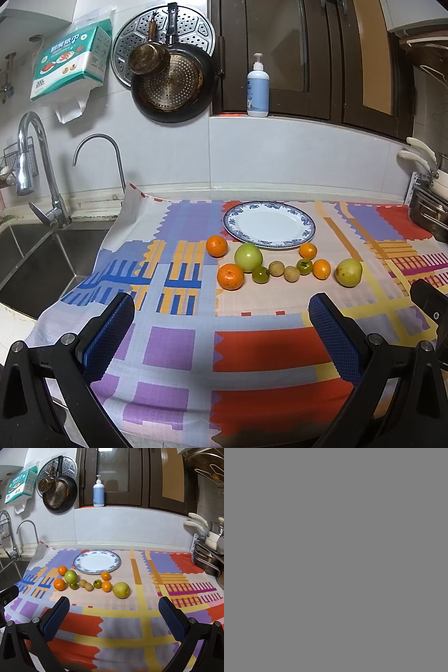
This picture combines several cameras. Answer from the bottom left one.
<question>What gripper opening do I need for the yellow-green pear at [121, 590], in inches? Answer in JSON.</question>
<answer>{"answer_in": 2}</answer>
